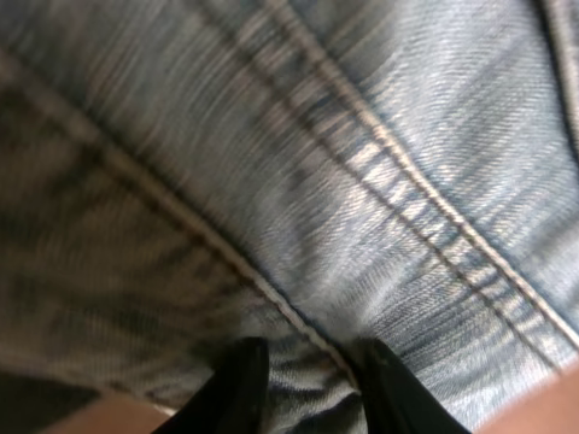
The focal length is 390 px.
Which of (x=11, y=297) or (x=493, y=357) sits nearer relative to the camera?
(x=11, y=297)

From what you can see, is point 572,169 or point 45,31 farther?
point 572,169

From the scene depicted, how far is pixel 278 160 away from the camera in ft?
0.281

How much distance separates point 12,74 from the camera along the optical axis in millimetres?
75

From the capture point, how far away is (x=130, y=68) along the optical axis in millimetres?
78

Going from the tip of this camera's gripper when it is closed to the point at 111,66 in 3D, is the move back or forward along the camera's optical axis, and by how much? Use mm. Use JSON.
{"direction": "back", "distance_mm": 18}

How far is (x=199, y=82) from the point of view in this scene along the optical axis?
80 millimetres

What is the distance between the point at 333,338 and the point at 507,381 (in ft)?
0.194

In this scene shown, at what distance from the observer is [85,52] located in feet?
0.247

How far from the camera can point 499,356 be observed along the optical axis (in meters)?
0.110

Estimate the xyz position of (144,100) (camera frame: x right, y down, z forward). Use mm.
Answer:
(-29, -23, 80)

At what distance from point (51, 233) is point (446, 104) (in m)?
0.091

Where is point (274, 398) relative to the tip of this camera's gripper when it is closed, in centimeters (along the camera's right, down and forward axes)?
(-1.0, 1.5, 1.1)

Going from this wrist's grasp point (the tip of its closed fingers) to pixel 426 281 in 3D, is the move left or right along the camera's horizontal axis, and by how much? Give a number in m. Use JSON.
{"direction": "right", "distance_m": 0.029}

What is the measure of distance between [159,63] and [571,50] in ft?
0.294

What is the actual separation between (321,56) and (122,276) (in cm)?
6.5

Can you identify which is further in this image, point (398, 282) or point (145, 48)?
point (398, 282)

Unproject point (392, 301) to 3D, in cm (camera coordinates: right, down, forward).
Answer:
(2.7, 2.2, 10.0)

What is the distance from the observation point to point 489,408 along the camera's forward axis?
0.114m

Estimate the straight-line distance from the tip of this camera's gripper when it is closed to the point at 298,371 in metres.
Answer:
0.012

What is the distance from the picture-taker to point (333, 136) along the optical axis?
8.4 centimetres

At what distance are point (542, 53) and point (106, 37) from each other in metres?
0.092

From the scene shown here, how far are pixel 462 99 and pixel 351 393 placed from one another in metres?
0.081

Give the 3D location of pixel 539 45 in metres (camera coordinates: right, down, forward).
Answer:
(0.056, -0.039, 0.083)

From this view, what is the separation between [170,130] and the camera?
0.083 meters
